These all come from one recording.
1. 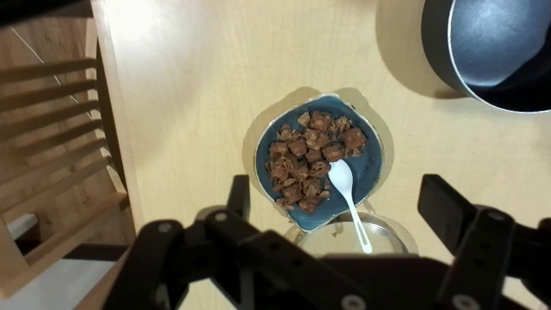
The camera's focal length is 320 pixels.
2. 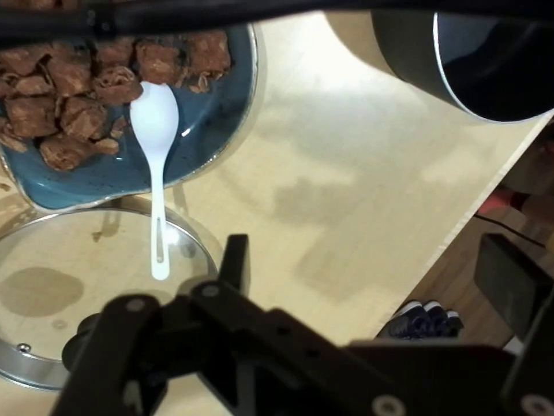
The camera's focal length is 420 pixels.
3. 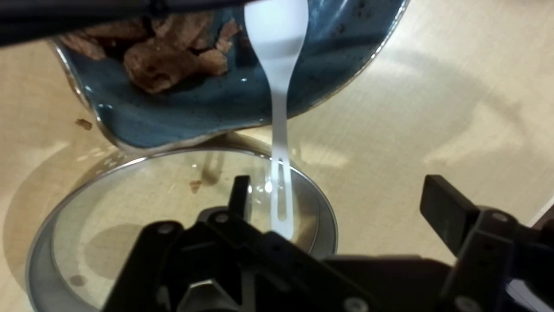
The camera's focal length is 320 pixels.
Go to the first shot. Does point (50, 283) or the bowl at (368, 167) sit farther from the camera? point (50, 283)
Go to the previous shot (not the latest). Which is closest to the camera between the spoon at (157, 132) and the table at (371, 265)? spoon
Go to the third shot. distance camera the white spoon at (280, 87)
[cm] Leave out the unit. 17
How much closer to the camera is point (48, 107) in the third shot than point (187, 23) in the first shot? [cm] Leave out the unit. 25
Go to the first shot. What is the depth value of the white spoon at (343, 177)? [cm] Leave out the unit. 47
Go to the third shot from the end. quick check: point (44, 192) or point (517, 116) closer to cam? point (517, 116)
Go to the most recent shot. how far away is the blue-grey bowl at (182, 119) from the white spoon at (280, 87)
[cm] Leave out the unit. 5
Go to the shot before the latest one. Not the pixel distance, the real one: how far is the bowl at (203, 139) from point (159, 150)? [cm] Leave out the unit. 3
